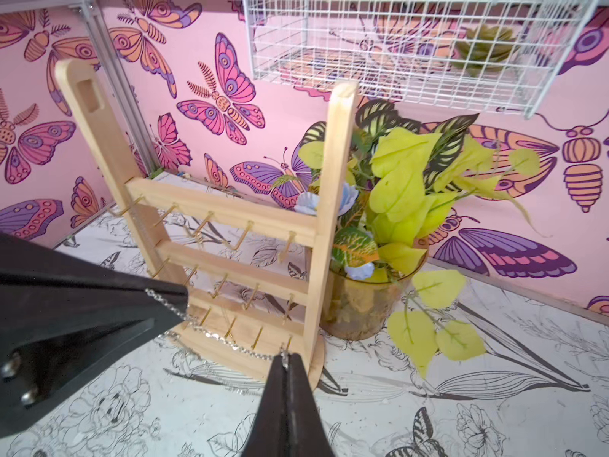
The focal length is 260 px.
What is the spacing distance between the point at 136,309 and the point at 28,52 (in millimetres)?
687

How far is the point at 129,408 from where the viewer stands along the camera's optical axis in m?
0.34

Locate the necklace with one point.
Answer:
(231,344)

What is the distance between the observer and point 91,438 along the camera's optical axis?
31.9cm

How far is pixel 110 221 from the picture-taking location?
22.99 inches

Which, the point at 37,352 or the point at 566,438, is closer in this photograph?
the point at 37,352

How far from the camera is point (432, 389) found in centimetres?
38.3

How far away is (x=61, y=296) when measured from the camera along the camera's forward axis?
8.7cm

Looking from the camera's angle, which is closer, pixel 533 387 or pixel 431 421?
pixel 431 421

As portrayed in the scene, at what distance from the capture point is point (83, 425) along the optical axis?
0.33 m

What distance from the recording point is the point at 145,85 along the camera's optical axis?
1.985ft

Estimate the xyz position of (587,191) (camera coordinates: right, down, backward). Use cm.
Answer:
(40.4, -4.9, -40.0)

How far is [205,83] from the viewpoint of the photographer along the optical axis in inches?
21.05

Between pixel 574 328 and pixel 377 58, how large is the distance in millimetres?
514

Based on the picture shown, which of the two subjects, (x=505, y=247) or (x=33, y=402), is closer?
(x=33, y=402)

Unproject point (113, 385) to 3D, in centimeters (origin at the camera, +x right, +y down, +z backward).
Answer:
(-28.0, 21.5, -35.9)

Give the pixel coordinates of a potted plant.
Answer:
(381, 237)

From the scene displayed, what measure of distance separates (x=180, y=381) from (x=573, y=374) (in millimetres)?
574

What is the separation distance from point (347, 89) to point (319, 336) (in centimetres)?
35.8
